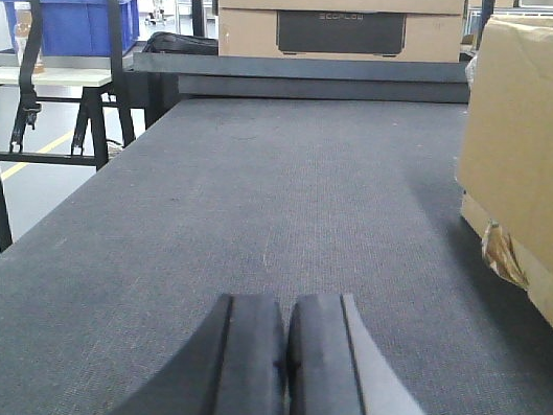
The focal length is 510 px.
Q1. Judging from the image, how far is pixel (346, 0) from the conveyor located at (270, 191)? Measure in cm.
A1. Around 61.5 cm, point to point.

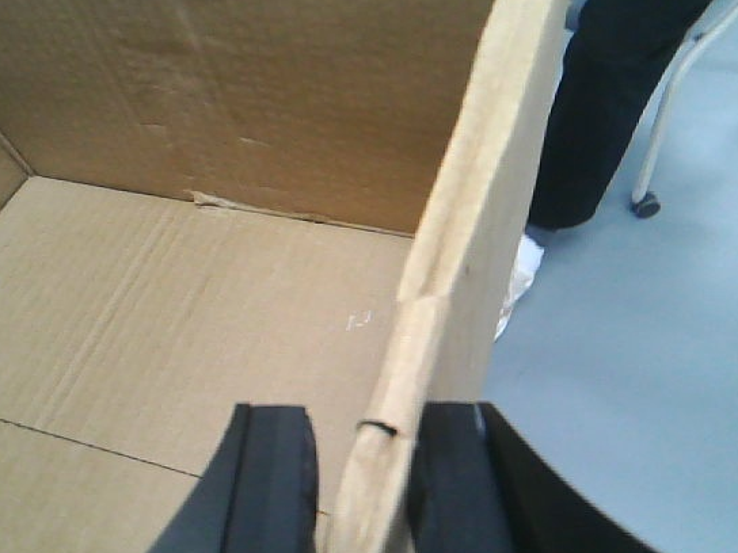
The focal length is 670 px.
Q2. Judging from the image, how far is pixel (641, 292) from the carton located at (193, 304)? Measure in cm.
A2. Around 89.4 cm, point to point.

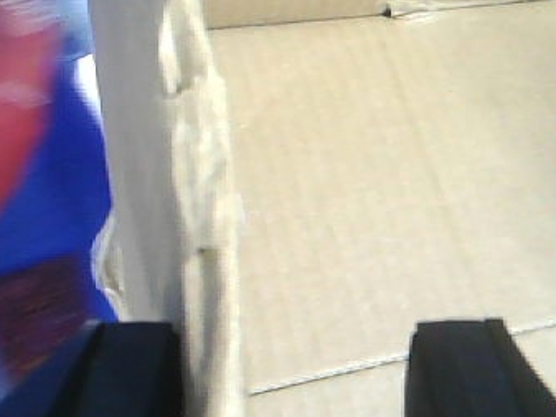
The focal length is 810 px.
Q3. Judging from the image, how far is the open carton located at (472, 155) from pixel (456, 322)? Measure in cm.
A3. Around 24.2 cm, point to point.

